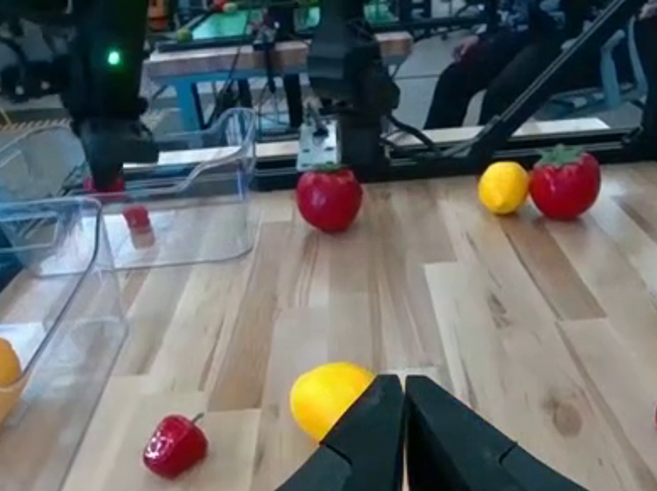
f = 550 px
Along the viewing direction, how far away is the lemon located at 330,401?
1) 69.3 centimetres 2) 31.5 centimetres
2) 31.5 centimetres
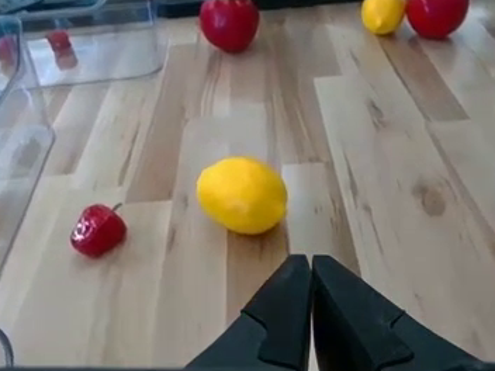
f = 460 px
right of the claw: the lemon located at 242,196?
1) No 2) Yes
1) No
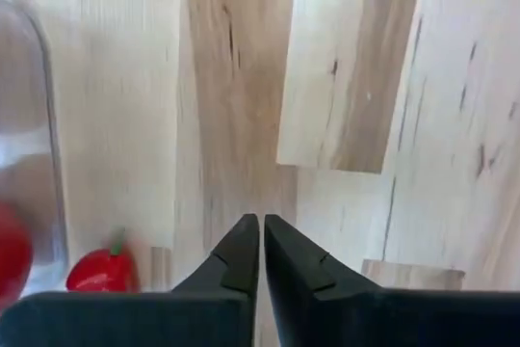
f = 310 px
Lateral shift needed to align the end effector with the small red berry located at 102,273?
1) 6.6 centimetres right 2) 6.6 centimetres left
2) 6.6 centimetres left
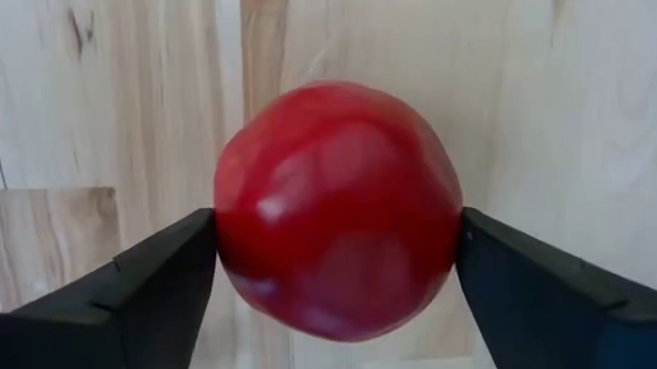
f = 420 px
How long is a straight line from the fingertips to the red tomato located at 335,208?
2.6 centimetres
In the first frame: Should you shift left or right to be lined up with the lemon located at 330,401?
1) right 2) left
2) left
